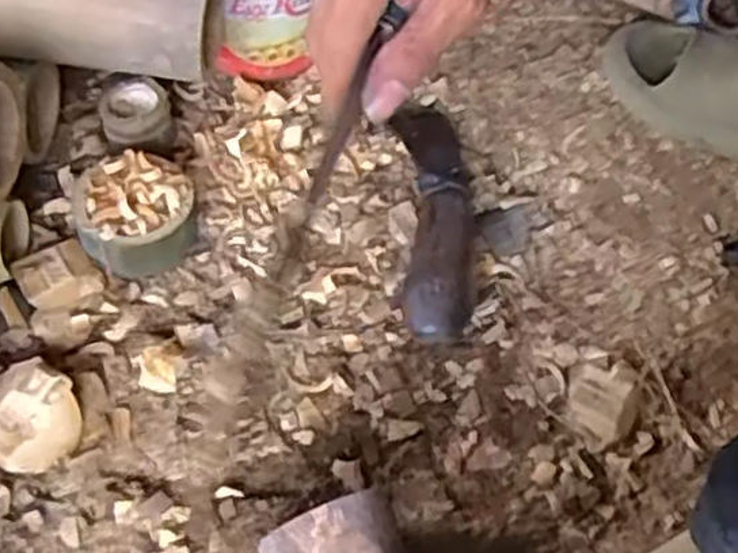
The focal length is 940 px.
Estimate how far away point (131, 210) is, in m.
0.597
